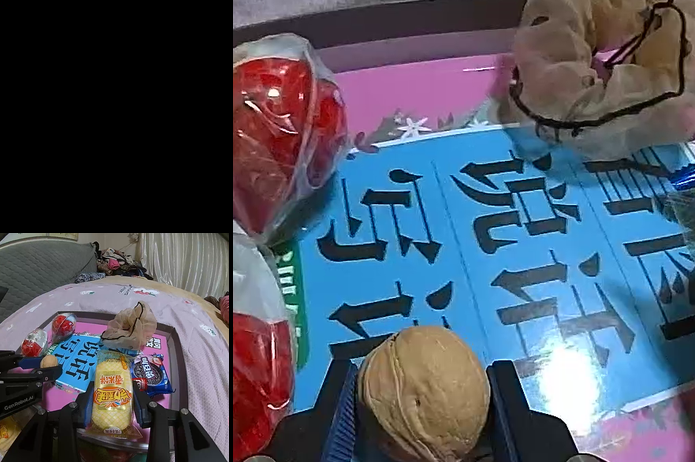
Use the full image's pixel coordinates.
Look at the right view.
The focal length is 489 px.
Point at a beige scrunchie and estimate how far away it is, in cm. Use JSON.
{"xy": [616, 64], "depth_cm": 16.8}
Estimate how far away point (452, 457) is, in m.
0.103
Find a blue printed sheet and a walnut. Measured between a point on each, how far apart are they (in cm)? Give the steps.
Blue printed sheet: pixel (514, 261), depth ≈ 15.4 cm
Walnut: pixel (425, 396), depth ≈ 10.2 cm
Gap in the image plane ≈ 4.0 cm
Depth gap = 15.4 - 10.2 = 5.2 cm
Straight-line distance = √(gap in the image plane² + depth gap²) = √(4.0² + 5.2²) = 6.6 cm
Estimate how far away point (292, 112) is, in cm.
13.1
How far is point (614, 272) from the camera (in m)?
0.152
